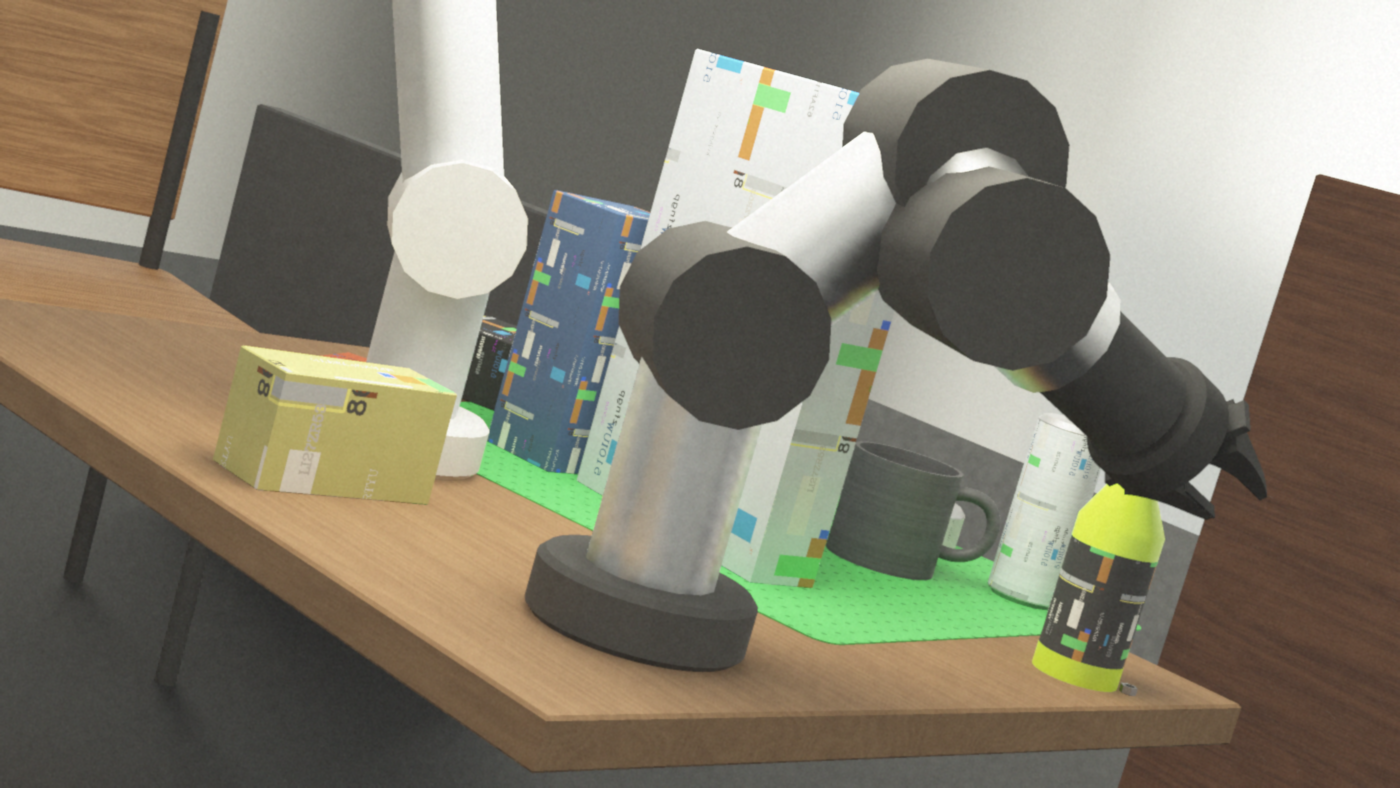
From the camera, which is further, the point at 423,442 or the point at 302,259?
the point at 302,259

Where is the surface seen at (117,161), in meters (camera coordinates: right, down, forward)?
(-0.788, -0.315, 2.887)

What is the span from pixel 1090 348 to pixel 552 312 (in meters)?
0.525

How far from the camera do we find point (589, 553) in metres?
1.150

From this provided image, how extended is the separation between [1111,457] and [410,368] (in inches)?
18.59

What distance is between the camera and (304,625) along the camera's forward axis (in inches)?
122.32

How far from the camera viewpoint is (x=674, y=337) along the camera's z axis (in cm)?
108.5

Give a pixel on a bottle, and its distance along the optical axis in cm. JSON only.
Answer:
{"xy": [1101, 590], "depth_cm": 132.2}

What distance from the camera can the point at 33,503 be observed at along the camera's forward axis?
10.929 feet

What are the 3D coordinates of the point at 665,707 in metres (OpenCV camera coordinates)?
(-0.017, 0.154, 1.047)

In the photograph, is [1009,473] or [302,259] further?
[1009,473]

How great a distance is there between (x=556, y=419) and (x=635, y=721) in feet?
1.683

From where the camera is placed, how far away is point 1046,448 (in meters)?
1.506

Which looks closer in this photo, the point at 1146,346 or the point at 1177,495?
the point at 1146,346

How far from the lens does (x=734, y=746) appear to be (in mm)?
1076

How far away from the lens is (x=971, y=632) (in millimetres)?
1390

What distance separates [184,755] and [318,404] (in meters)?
1.368

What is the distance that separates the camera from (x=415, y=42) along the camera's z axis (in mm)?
1357
